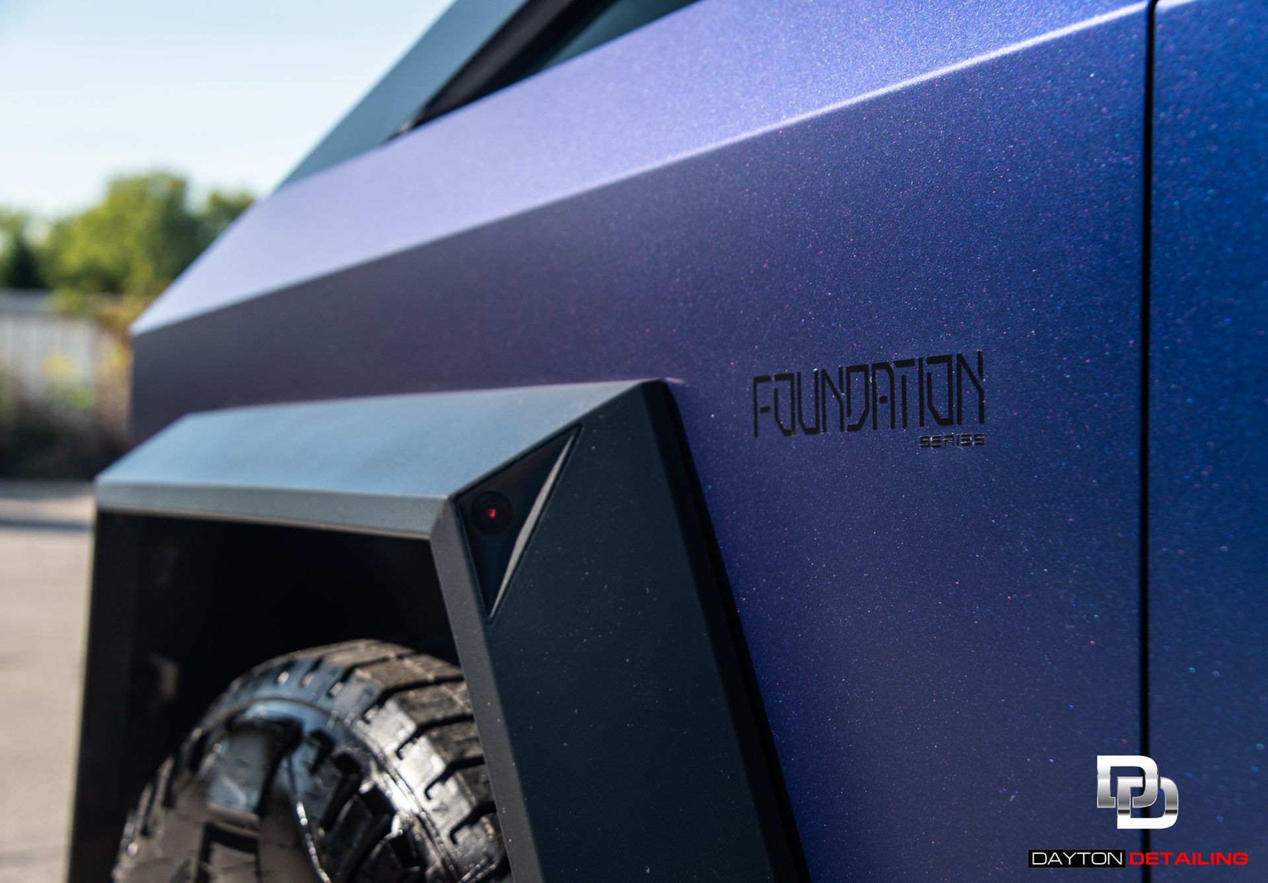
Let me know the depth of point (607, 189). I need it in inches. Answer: 45 inches from the camera.
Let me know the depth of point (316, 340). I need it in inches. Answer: 46 inches from the camera.
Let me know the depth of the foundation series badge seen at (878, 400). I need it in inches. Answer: 44 inches from the camera.
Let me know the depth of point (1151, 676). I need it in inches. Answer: 44 inches from the camera.
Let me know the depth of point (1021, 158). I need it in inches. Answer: 44 inches from the camera.
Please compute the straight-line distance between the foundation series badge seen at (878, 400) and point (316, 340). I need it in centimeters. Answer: roughly 38 centimeters
